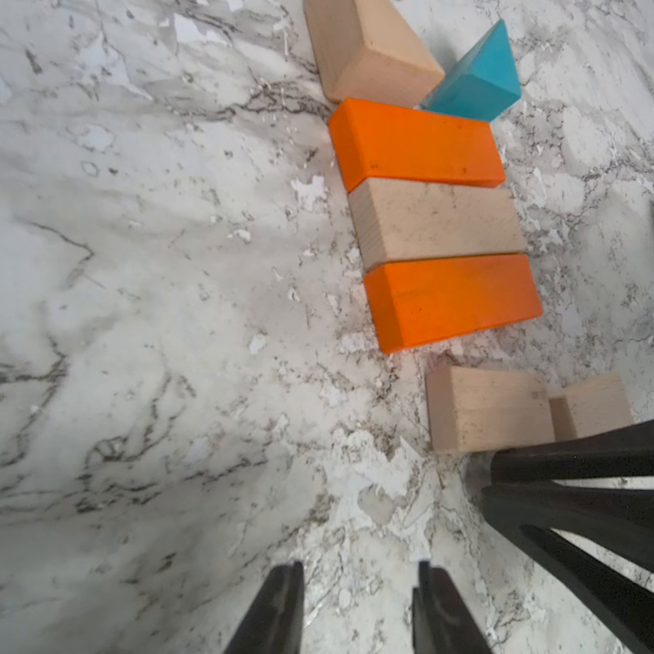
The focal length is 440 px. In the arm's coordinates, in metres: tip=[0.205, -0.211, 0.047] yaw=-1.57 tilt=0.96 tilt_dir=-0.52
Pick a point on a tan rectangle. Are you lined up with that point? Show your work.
Tan rectangle: pixel (415, 220)
Going straight down, the gripper lands at: (277, 559)
Error right in the image ~ 0.043 m
Error up in the image ~ 0.107 m
Image right, in the arm's axes = (cos(yaw), sin(yaw)) = (cos(-1.57), sin(-1.57)) = (0.001, -1.000)
Image up, in the arm's axes = (-sin(yaw), cos(yaw)) = (1.000, 0.001)
Move = error right * image right + error up * image up = 0.043 * (0.001, -1.000) + 0.107 * (1.000, 0.001) = (0.107, -0.043) m
Goal = tip + move = (0.205, -0.211) + (0.107, -0.043) = (0.312, -0.254) m
Distance to move = sqrt(0.107**2 + (-0.043)**2) = 0.115 m
Lined up (within 0.02 m)? 0.115 >= 0.02, so no
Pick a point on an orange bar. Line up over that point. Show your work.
Orange bar: pixel (394, 142)
Going straight down, the gripper lands at: (277, 559)
Error right in the image ~ 0.033 m
Error up in the image ~ 0.135 m
Image right, in the arm's axes = (cos(yaw), sin(yaw)) = (cos(-1.57), sin(-1.57)) = (0.001, -1.000)
Image up, in the arm's axes = (-sin(yaw), cos(yaw)) = (1.000, 0.001)
Move = error right * image right + error up * image up = 0.033 * (0.001, -1.000) + 0.135 * (1.000, 0.001) = (0.135, -0.033) m
Goal = tip + move = (0.205, -0.211) + (0.135, -0.033) = (0.340, -0.244) m
Distance to move = sqrt(0.135**2 + (-0.033)**2) = 0.139 m
Already lined up (within 0.02 m)? 0.139 >= 0.02, so no
